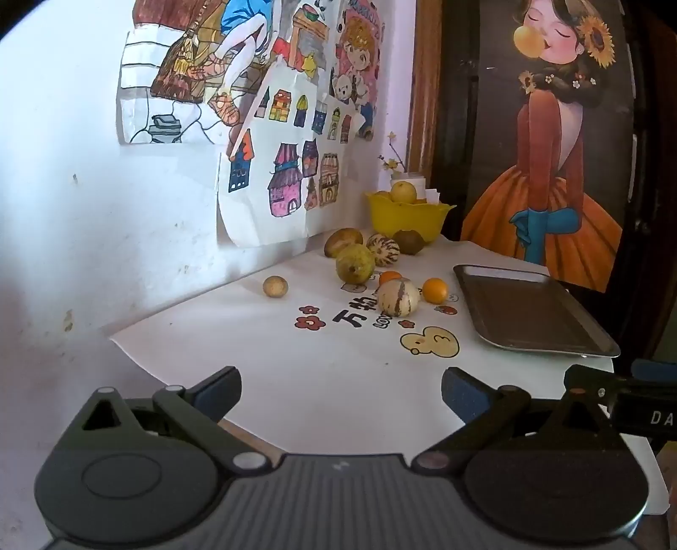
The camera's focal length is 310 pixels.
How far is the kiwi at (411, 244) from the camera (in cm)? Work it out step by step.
Physical size ≈ 5.5 cm
Edge pixels: (401, 230), (417, 253)
Size in the image = √((417 - 401)² + (253 - 230)²) = 28 px
Depth = focal length × physical size / size in the image = 310 × 5.5 / 28 = 60.9 cm
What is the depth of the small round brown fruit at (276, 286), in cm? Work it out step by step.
Physical size ≈ 3.0 cm
Edge pixels: (262, 286), (288, 286)
Size in the image = 288 - 262 = 26 px
Depth = focal length × physical size / size in the image = 310 × 3.0 / 26 = 35.8 cm
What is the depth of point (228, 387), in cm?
11.5
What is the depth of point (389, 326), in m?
0.327
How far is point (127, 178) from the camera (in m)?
0.221
